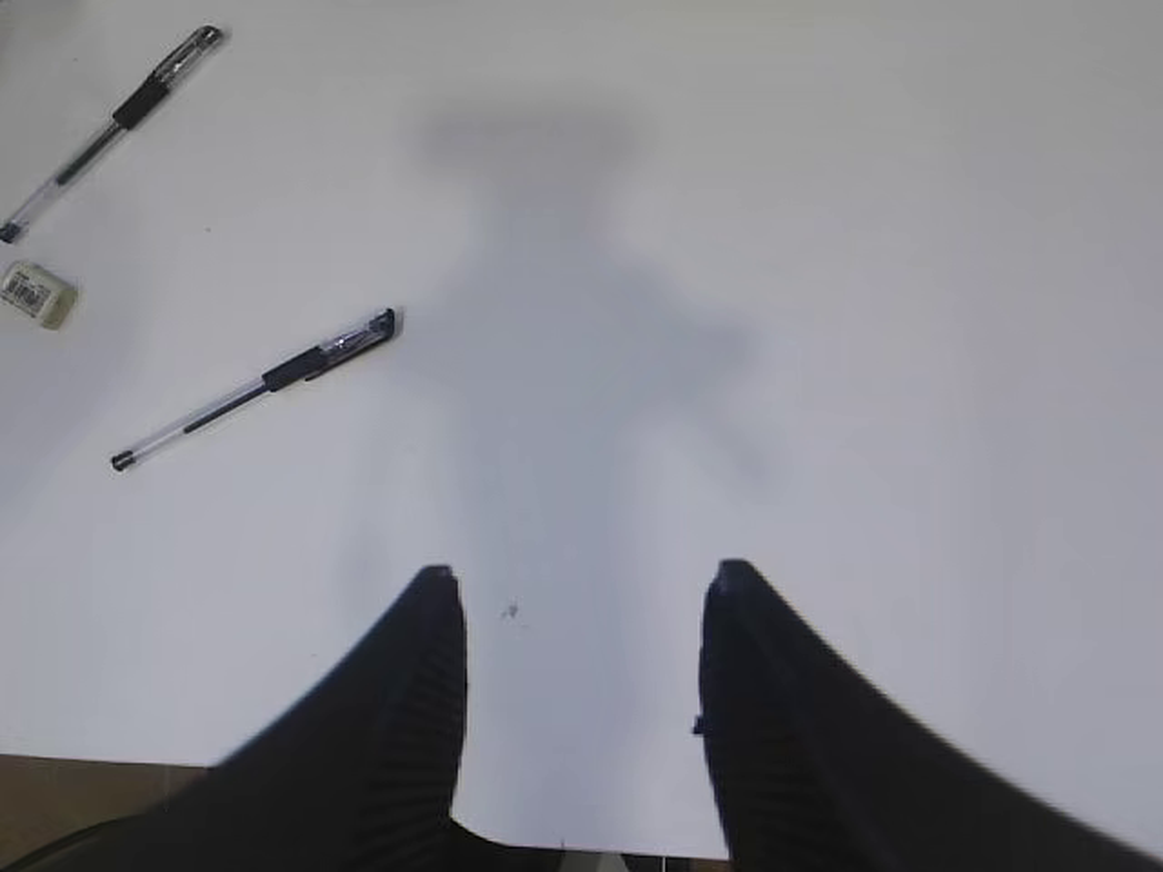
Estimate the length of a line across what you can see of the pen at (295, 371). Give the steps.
True size ≈ 15.2 cm
Edges: (113, 465), (396, 320)
Apparent size = √((396 − 113)² + (465 − 320)²) = 318 px
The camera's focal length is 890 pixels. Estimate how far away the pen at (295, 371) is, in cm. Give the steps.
Distance = focal length × true size / apparent size = 890 × 15.2 / 318 = 42.5 cm
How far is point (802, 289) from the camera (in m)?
0.401
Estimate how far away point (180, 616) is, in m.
0.418
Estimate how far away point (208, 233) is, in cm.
44.4
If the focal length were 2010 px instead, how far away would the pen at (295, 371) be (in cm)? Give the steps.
Distance = focal length × true size / apparent size = 2010 × 15.2 / 318 = 96.1 cm
